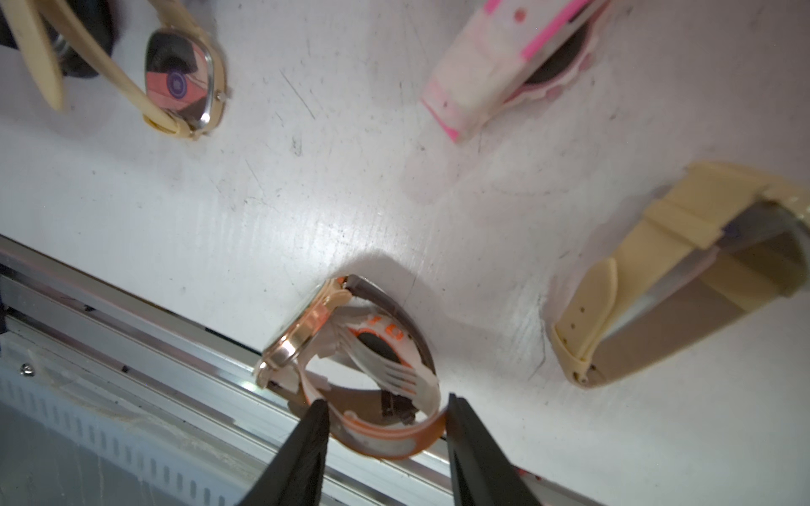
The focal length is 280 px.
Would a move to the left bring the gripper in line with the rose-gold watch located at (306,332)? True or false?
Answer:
true
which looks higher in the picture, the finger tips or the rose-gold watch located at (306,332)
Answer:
the rose-gold watch located at (306,332)
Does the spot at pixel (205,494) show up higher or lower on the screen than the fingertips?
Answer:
lower
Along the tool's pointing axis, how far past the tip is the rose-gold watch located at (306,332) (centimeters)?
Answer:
2.2 cm
